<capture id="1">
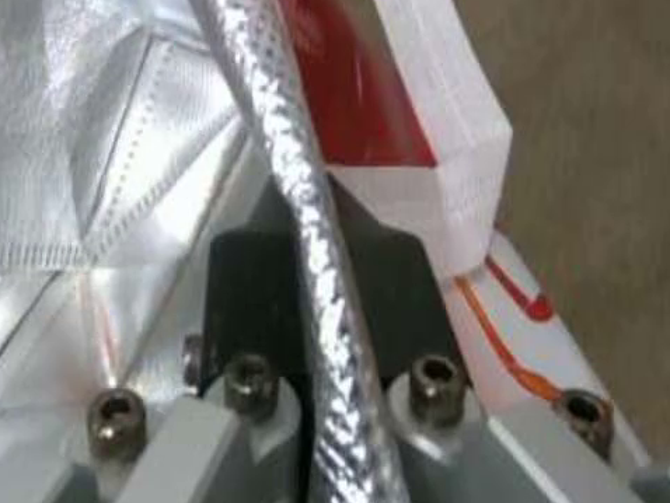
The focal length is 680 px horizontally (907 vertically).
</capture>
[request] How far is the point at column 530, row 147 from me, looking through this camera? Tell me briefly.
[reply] About 38.3 in from the camera.
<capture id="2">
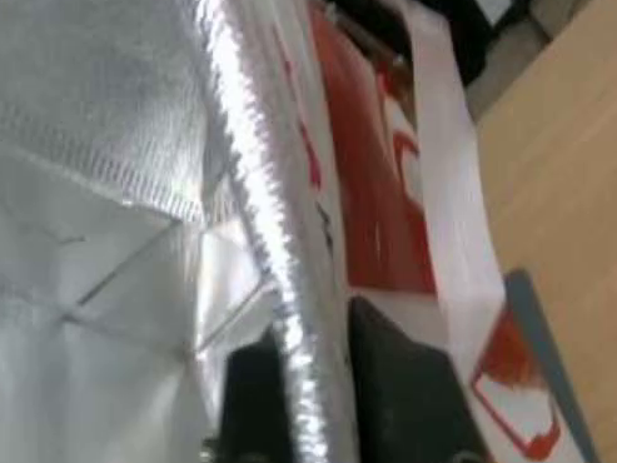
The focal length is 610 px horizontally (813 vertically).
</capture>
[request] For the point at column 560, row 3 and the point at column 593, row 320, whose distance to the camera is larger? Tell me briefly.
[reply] It would be the point at column 560, row 3.
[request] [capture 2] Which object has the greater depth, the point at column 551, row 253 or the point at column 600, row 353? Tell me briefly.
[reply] That's the point at column 551, row 253.
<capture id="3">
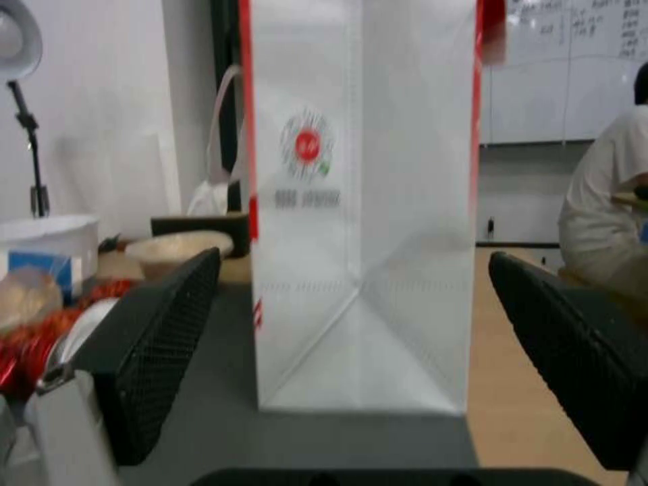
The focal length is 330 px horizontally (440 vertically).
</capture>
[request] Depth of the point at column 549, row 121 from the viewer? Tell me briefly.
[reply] Looks like 87.3 in.
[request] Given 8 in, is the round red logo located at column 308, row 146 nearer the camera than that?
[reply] no
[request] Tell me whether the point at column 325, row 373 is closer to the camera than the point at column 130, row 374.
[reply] no
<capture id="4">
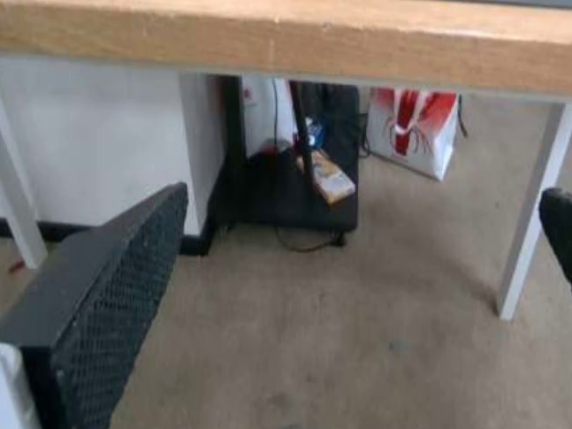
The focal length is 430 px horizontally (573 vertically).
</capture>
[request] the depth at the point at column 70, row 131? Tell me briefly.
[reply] Roughly 41.8 in.
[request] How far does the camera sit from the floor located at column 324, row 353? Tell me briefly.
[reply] 38.5 in, roughly.
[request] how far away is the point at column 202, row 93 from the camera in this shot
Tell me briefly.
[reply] Depth: 43.4 in.
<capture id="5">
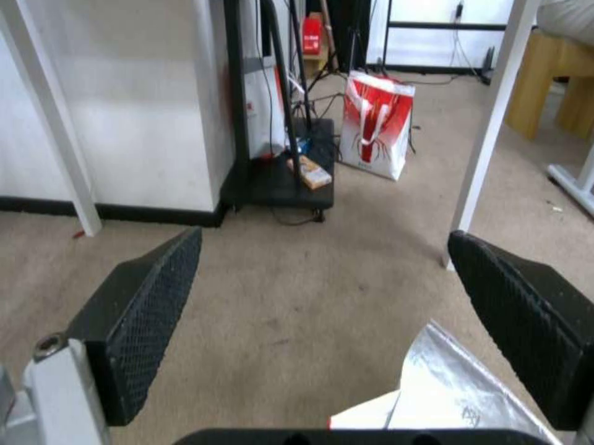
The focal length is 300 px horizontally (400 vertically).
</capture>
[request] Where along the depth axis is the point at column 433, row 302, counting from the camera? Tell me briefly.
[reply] It's roughly 33.2 in from the lens.
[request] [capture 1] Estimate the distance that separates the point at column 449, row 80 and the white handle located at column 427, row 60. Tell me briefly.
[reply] Somewhere around 0.3 in.
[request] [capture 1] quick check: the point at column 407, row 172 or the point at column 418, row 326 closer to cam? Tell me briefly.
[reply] The nearer one is the point at column 418, row 326.
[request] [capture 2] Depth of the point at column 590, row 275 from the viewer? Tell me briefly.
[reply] It's roughly 17.3 in from the lens.
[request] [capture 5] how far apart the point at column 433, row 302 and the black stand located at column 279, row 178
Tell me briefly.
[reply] approx 24.7 in
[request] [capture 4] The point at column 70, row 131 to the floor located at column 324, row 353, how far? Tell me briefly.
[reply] The distance is about 28.2 in.
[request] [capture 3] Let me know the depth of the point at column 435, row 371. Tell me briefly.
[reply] Around 11.3 in.
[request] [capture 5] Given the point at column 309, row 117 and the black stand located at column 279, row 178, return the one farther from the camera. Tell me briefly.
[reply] The point at column 309, row 117.
